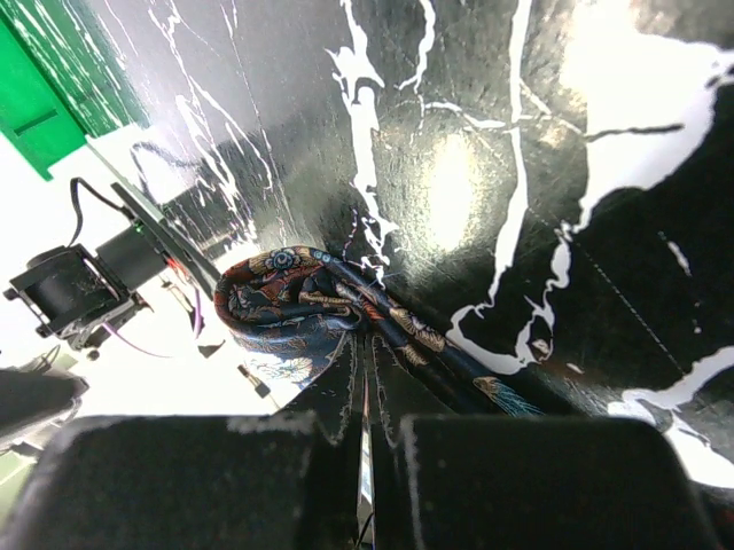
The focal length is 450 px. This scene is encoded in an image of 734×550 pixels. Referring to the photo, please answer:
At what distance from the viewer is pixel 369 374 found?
0.105 meters

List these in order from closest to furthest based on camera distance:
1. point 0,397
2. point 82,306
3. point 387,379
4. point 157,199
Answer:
1. point 387,379
2. point 0,397
3. point 157,199
4. point 82,306

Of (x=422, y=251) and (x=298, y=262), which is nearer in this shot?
(x=422, y=251)

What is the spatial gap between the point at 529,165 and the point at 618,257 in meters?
0.017

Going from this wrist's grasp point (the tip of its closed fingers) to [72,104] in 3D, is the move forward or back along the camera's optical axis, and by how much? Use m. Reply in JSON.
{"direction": "forward", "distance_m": 0.251}

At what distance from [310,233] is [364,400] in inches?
2.78

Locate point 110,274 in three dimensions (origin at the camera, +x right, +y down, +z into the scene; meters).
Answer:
(-0.283, -0.006, 0.484)

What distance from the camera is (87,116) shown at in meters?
0.376

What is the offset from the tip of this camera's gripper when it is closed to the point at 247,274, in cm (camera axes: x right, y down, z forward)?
(-4.0, -2.1, 0.1)

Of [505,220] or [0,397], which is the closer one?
[505,220]

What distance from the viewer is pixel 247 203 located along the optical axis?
18.0 centimetres

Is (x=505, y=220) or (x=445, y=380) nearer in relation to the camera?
(x=505, y=220)

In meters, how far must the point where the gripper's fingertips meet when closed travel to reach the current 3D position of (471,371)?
0.046

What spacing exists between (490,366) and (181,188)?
8.78 inches

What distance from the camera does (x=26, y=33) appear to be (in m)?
0.333

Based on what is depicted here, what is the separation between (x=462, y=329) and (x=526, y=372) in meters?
0.018

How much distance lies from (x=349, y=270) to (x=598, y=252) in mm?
84

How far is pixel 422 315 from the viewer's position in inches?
4.82

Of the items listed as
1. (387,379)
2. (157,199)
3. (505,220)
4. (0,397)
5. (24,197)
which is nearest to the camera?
(505,220)

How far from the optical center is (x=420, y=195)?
0.285 feet

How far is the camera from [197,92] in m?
0.142

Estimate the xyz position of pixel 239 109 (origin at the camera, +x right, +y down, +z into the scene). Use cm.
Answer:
(-3.7, -4.8, 12.6)

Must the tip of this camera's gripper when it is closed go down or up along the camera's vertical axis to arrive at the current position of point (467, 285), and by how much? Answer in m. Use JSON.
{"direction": "up", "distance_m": 0.018}

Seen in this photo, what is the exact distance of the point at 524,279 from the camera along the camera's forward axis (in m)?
0.079

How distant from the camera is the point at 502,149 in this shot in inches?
2.53

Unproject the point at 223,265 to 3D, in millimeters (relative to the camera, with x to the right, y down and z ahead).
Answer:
(-109, -11, 331)
